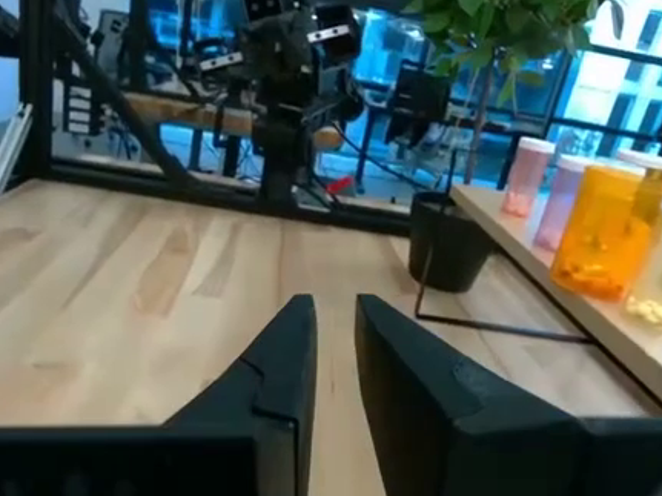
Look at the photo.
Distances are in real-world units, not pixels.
How far would I have to move to get from pixel (x=65, y=384) to pixel (x=163, y=295) in a straight line?
Just about 148 mm.
How far would I have to move to get from pixel (x=29, y=172) to pixel (x=326, y=409) in a straight line?
Just about 598 mm.
How far would I have to move to get from pixel (x=524, y=400) to pixel (x=377, y=381) in a straight line?
Just about 31 mm.
Which is nearest the camera out of pixel (x=377, y=381) and pixel (x=163, y=295)?
Pixel (x=377, y=381), I think.
Estimate how far from the lens pixel (x=29, y=172) is.
It's roughly 703 mm from the lens.
